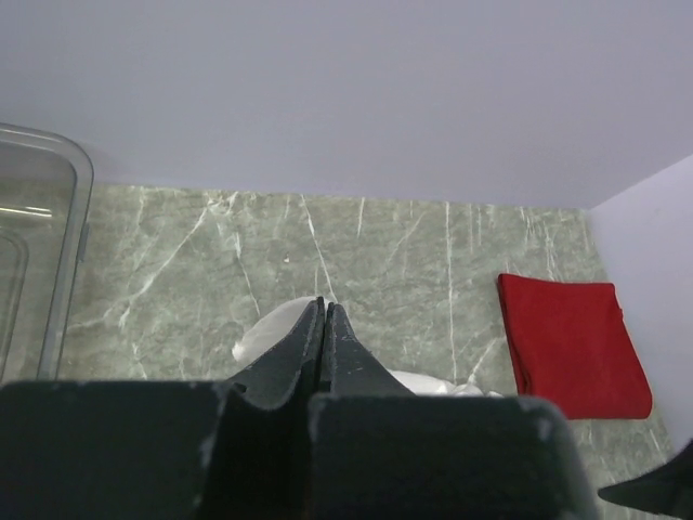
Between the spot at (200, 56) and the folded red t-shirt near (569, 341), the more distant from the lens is the folded red t-shirt near (569, 341).
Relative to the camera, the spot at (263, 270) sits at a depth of 50 centimetres.
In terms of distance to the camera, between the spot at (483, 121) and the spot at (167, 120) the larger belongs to the spot at (483, 121).
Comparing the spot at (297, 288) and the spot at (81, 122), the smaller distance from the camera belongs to the spot at (81, 122).
